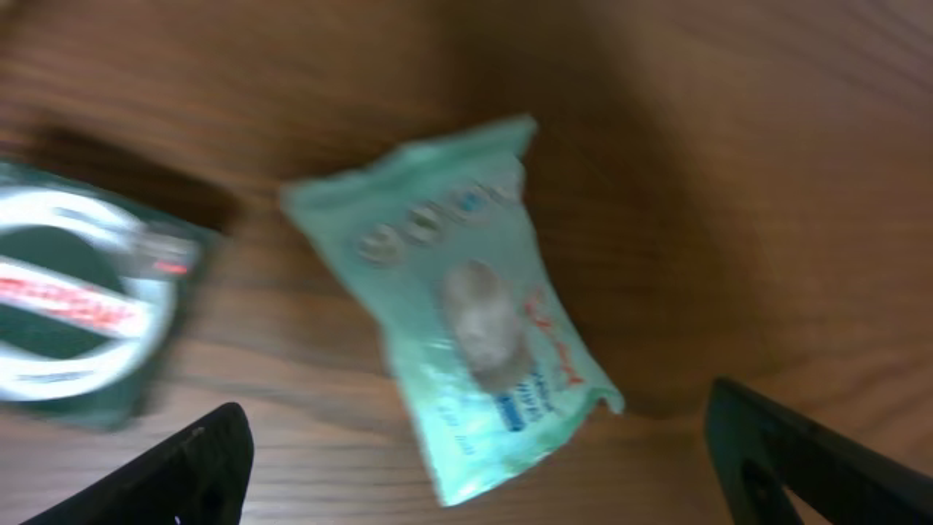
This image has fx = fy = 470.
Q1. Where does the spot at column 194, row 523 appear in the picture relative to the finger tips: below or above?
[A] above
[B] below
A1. B

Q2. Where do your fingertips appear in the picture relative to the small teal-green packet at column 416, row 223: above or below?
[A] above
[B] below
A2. B

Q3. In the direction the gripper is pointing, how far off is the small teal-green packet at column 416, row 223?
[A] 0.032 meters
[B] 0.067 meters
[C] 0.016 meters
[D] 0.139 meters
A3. B

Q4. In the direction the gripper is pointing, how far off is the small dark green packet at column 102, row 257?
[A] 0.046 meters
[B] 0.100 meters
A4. A

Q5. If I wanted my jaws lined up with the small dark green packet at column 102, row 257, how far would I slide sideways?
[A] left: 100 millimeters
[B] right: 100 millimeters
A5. A

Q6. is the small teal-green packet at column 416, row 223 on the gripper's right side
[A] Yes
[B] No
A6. B

